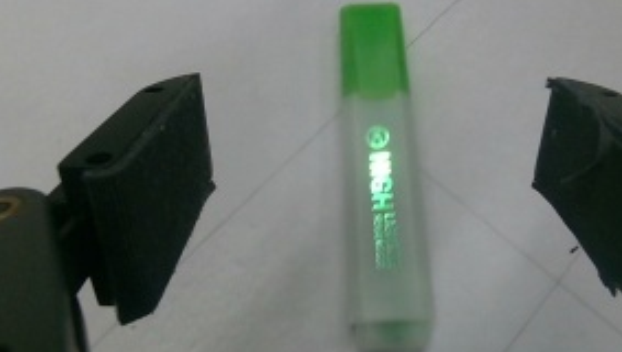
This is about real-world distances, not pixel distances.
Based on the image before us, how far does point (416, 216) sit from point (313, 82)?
67 mm

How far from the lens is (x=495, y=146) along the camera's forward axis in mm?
166

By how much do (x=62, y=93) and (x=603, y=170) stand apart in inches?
7.36

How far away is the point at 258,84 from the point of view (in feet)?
0.602

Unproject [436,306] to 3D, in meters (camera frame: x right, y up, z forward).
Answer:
(0.040, -0.041, 0.149)

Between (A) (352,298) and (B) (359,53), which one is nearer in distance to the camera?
(A) (352,298)

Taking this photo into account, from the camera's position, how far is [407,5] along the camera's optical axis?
19.0 cm

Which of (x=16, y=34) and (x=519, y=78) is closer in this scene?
(x=519, y=78)

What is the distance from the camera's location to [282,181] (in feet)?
0.553

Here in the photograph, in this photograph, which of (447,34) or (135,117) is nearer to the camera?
(135,117)

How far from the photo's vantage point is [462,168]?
6.45 inches

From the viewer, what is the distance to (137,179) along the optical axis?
0.079 m

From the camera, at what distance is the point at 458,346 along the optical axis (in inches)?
5.71

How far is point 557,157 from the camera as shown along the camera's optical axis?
9.6cm

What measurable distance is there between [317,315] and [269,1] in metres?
0.127

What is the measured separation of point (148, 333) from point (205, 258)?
0.092 ft

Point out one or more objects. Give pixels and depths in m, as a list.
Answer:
- green highlighter (383, 185): 0.150 m

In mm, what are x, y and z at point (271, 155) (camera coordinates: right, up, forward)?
(-14, 8, 173)
